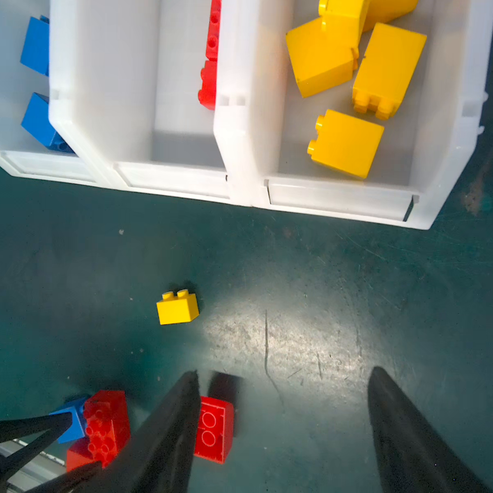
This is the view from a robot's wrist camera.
1. What's the fingertip-to-target distance if the target is the blue brick seen at 74,406? [meters] Round it. Just the number.
0.30
2. How far should I advance the hand so its fingertips are level with the small yellow brick seen at 178,309? [meters] Round it. Just the number.
0.13
3. Which way, and how far, should the hand shift sideways to be centered on the small yellow brick seen at 178,309? [meters] Round it.
0.08 to the left
